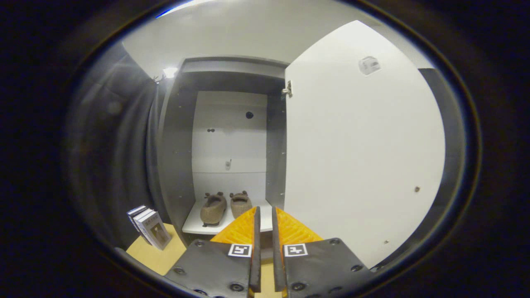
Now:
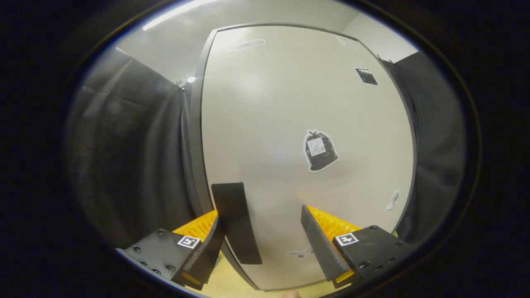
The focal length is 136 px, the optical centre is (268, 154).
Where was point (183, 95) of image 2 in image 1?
[156, 89]
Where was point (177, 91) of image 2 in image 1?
[152, 85]
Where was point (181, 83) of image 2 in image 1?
[157, 78]
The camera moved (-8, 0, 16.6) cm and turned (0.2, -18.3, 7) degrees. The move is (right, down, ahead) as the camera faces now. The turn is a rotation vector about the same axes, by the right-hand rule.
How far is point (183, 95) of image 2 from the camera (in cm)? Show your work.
Match in image 1: (156, 89)
Lens distortion: too large to triangulate
Estimated depth ≈ 82.9 cm
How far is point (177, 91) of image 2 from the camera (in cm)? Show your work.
Match in image 1: (152, 85)
Lens distortion: too large to triangulate
Estimated depth ≈ 76.4 cm
